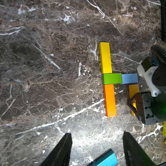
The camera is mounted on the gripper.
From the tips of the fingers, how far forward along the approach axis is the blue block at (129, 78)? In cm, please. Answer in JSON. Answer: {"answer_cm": 21.7}
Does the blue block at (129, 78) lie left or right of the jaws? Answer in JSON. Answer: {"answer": "right"}
